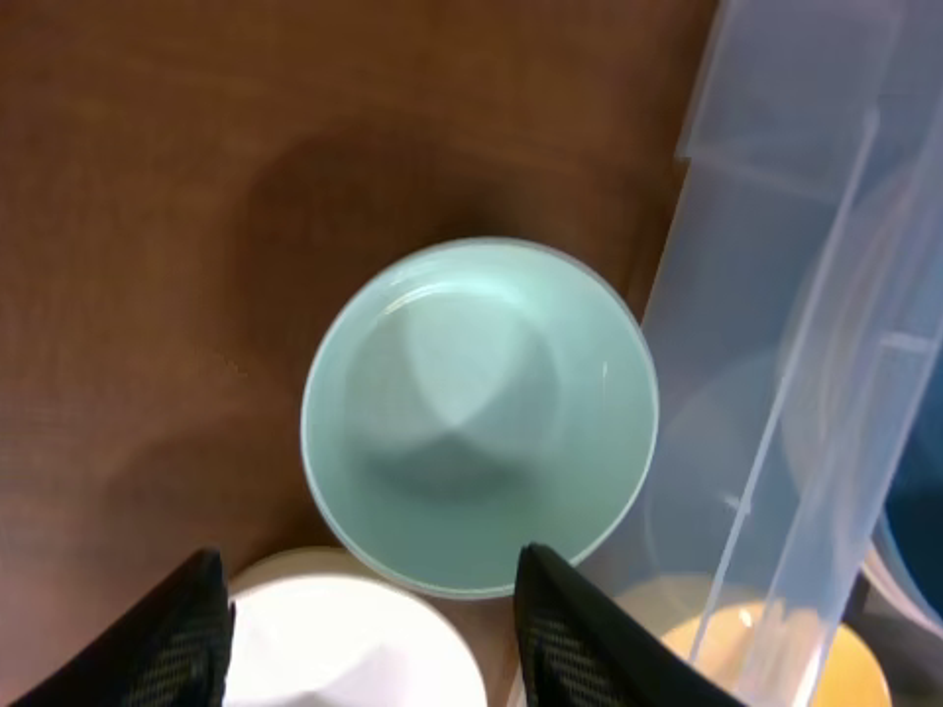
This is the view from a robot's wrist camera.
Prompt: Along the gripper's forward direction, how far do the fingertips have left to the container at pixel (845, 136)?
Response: 20.0 centimetres

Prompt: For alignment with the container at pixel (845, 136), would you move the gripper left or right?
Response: Right

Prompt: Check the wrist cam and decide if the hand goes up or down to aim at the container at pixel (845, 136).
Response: Up

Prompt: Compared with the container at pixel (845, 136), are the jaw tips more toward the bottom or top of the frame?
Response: Bottom

